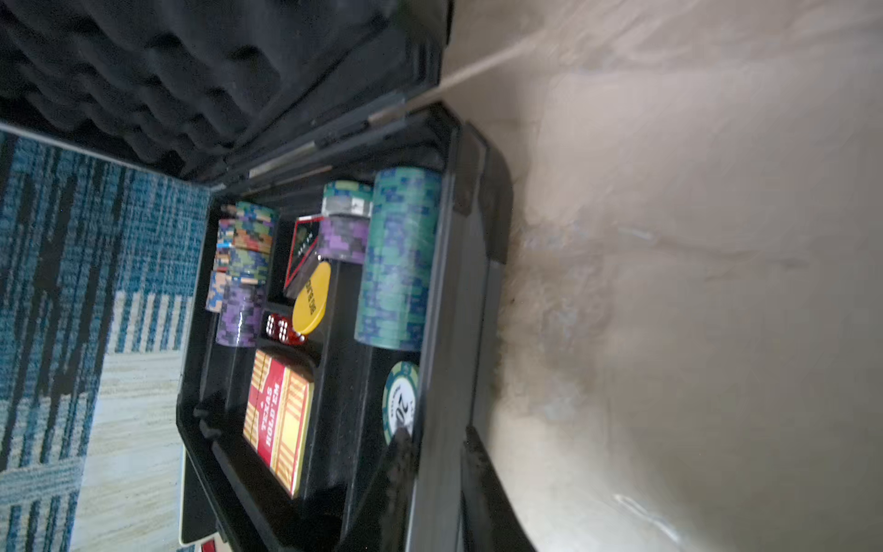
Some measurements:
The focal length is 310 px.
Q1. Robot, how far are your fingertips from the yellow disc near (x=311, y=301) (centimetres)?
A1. Approx. 15.8 centimetres

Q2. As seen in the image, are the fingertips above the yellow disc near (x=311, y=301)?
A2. No

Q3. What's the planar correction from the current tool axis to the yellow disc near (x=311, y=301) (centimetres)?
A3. 9.1 centimetres left, 2.8 centimetres down

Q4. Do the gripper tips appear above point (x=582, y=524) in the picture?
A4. Yes

